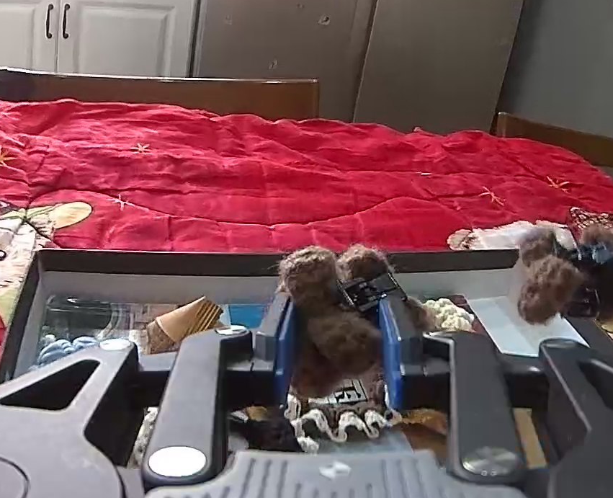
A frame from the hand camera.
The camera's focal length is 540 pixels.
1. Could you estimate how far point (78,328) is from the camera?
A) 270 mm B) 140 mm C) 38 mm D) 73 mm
A) 270 mm
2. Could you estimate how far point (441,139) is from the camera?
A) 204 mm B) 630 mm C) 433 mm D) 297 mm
B) 630 mm
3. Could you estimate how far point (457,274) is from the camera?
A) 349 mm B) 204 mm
A) 349 mm
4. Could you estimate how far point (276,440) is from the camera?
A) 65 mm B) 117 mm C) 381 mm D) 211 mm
D) 211 mm
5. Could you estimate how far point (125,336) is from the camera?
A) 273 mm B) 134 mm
A) 273 mm
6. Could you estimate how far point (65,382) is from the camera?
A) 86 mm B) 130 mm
A) 86 mm
